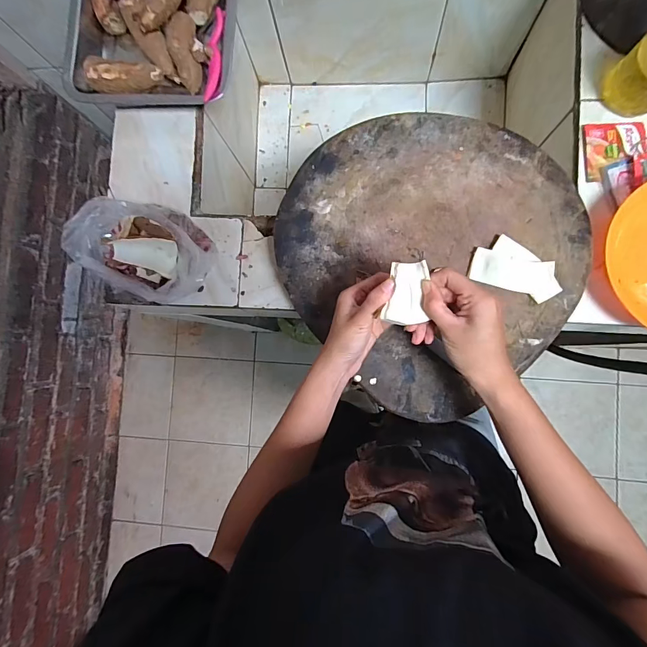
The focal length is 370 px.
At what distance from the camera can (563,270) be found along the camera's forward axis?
43.5 cm

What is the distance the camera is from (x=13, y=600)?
90.5cm

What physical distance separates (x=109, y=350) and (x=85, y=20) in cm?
93.9

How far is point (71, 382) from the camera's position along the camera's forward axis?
107.3 cm

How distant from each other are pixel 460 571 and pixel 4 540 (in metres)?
1.118

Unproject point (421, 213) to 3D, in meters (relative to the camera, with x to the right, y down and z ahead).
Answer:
(0.121, -0.135, 0.459)

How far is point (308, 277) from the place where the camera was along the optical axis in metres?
0.468

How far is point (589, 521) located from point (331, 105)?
83.8cm

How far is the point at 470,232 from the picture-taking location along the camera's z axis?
0.449 meters

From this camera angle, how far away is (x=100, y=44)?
1.828 ft

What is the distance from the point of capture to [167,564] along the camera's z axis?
0.865 feet

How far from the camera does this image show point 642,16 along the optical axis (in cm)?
45.8

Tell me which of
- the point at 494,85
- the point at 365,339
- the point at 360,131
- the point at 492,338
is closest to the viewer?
the point at 492,338

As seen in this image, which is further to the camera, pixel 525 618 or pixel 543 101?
pixel 543 101

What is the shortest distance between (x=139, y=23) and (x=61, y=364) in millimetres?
880

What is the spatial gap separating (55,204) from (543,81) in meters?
1.164

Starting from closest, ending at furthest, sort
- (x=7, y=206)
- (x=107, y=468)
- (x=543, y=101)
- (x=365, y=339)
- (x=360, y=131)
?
(x=365, y=339)
(x=360, y=131)
(x=543, y=101)
(x=7, y=206)
(x=107, y=468)

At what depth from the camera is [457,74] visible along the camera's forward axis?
763 millimetres

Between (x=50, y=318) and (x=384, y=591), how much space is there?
1.110 m

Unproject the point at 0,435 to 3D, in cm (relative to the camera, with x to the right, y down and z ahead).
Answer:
(-75.6, 26.3, 87.5)

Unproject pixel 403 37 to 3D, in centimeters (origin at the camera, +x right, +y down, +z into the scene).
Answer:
(14.9, -53.1, 69.2)

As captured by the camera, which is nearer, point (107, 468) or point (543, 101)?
point (543, 101)

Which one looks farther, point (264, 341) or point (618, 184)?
point (264, 341)
